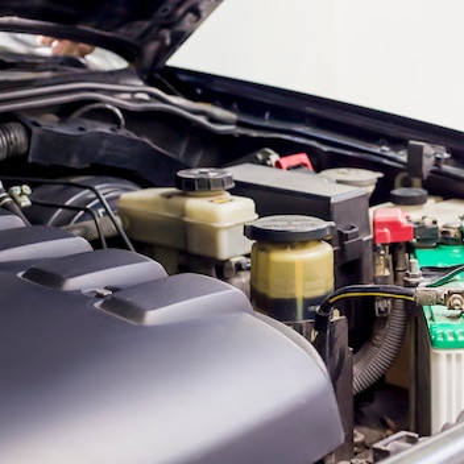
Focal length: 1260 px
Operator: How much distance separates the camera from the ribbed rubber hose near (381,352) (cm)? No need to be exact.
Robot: 105
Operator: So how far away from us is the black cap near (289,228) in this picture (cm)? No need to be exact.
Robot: 96
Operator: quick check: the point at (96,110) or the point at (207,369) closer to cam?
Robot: point at (207,369)
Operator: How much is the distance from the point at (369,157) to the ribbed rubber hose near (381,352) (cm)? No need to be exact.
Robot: 33
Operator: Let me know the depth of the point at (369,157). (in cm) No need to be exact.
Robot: 133
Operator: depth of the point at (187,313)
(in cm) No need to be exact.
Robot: 79
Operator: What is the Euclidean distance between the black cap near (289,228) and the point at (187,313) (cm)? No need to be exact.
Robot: 19
